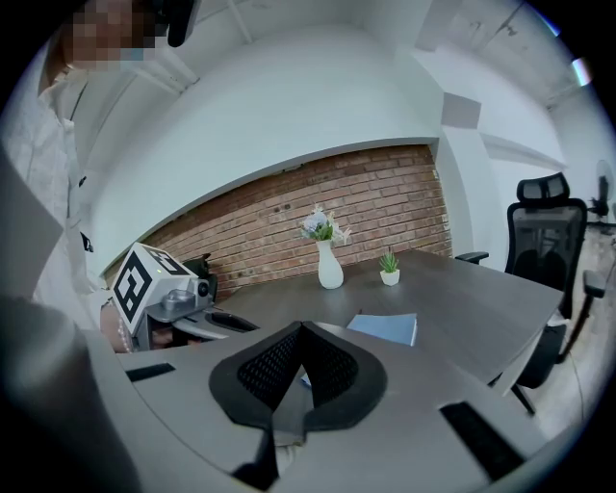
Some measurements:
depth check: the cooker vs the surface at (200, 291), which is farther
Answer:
This image doesn't seem to have a cooker in it.
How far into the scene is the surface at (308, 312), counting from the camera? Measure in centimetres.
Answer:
45.0cm.
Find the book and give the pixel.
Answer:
(385, 327)
